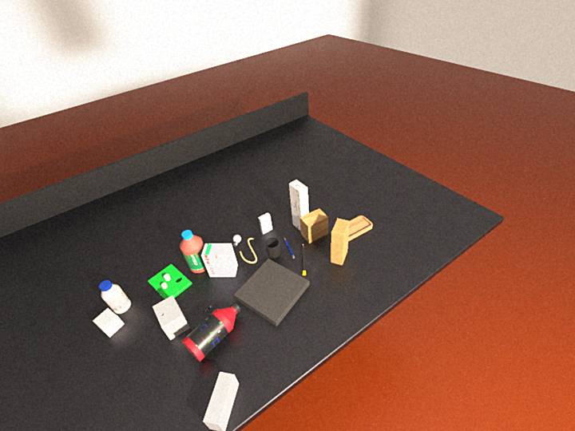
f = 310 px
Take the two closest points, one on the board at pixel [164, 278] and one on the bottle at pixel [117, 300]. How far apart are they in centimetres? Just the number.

7.4

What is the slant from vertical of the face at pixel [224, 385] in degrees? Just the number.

90

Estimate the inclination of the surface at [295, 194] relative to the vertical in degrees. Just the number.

1

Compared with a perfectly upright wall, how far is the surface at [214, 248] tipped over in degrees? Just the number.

90

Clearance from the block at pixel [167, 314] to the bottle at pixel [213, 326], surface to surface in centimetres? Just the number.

4.3

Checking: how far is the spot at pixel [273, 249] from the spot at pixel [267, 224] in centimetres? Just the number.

13.6

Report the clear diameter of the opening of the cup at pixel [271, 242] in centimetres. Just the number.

4.4

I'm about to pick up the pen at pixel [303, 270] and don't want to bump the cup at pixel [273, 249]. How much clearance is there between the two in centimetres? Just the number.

7.4

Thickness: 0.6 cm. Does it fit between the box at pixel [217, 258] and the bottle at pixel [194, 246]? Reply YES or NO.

YES

